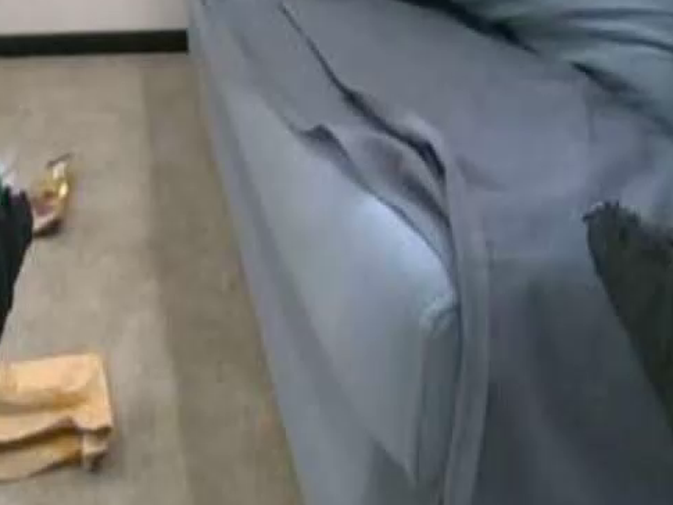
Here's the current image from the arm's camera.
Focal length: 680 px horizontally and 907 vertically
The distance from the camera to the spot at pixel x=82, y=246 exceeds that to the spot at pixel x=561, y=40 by 278 millimeters.
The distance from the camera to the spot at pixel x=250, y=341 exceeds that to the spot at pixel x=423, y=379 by 487 millimeters.
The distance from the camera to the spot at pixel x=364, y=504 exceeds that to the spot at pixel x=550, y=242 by 100 millimeters.
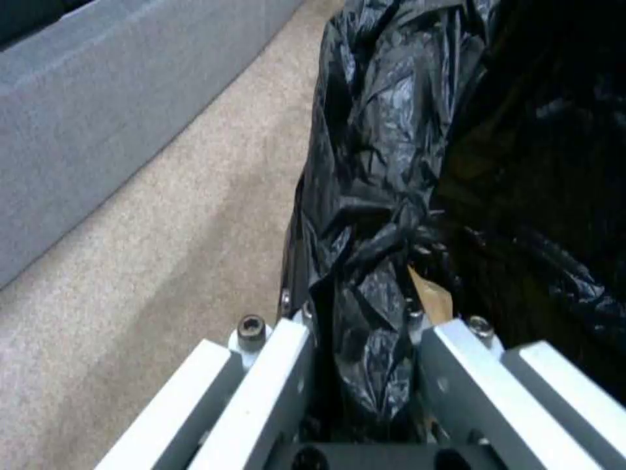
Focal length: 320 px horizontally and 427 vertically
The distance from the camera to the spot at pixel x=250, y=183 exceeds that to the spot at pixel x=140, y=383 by 156 millimeters.
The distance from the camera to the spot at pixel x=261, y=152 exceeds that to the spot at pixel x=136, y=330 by 163 millimeters.
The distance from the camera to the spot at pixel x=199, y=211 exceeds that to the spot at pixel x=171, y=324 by 82 millimeters.
